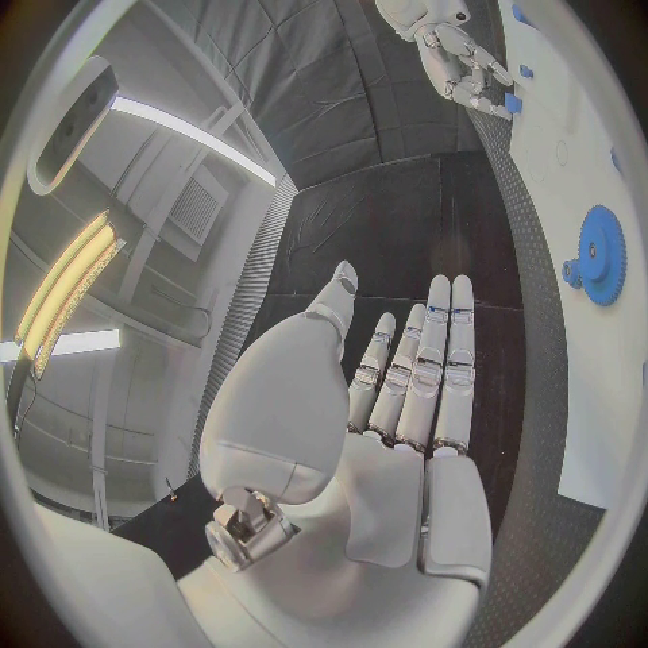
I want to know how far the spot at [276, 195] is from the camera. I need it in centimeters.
193.7 cm.

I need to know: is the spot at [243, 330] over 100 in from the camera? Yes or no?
No

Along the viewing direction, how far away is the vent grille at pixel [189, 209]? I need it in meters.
That's 1.565 m.

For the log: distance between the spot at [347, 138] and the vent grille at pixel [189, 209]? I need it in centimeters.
I'd say 179.6 cm.

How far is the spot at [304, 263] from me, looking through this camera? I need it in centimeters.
Roughly 112.2 cm.

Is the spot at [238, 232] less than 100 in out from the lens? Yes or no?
Yes

